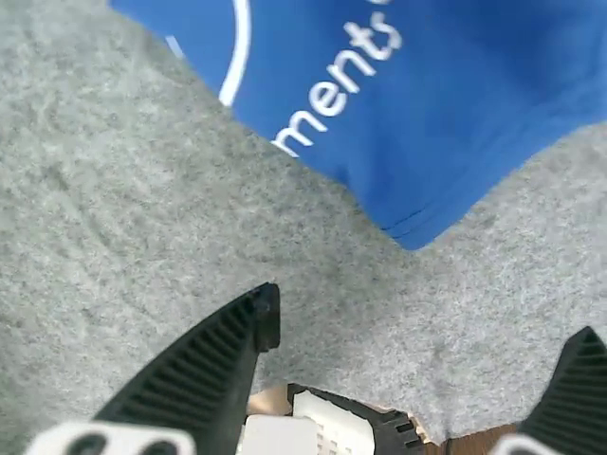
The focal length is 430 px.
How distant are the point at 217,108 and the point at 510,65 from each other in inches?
4.72

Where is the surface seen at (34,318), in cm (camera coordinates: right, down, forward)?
(-16.0, 5.2, 24.6)

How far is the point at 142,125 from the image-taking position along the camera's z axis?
196 millimetres

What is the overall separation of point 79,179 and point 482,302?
21.8 centimetres

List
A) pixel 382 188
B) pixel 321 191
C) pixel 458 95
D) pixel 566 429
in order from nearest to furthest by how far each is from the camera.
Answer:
pixel 566 429, pixel 458 95, pixel 382 188, pixel 321 191

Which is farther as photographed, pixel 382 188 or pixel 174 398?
pixel 382 188

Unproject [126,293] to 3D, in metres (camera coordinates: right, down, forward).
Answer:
(-0.103, 0.036, 0.237)

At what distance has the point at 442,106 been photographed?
16.4 cm

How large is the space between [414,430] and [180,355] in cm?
23.2

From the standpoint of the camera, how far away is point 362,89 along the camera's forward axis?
16.7 centimetres

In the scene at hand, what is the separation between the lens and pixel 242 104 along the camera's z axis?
0.17 m

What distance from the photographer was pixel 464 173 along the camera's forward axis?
177 millimetres

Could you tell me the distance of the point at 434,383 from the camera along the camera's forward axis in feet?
0.86

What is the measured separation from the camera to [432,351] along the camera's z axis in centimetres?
25.0

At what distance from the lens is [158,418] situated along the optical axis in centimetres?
8.0

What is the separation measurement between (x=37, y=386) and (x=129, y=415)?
0.25 metres

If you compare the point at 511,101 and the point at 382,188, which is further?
the point at 382,188

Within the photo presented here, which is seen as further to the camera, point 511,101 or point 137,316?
point 137,316

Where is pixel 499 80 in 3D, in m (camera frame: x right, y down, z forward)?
(0.069, -0.055, 0.158)

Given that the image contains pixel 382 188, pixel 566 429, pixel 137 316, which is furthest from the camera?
pixel 137 316

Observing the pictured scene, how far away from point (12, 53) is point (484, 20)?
192 millimetres

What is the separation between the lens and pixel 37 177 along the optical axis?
20.9 centimetres

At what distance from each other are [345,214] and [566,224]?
11.0cm
